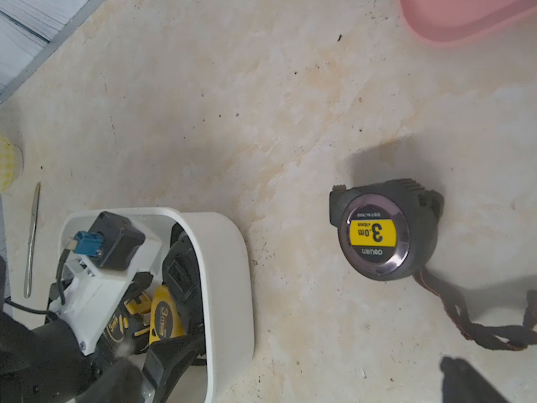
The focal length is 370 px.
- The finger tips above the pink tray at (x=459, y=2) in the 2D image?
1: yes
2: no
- 2
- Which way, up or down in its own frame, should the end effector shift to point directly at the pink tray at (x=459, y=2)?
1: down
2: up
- 2
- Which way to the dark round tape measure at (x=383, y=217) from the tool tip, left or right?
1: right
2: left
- 1
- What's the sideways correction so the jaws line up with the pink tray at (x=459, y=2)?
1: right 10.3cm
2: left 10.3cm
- 1
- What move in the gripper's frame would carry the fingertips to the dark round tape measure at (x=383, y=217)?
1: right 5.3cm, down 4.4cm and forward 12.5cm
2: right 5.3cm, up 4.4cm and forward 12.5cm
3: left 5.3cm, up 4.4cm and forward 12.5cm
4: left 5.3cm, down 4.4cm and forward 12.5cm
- 1
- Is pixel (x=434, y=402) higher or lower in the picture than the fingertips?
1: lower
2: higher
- 1
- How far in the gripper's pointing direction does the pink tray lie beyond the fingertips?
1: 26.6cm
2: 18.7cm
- 2
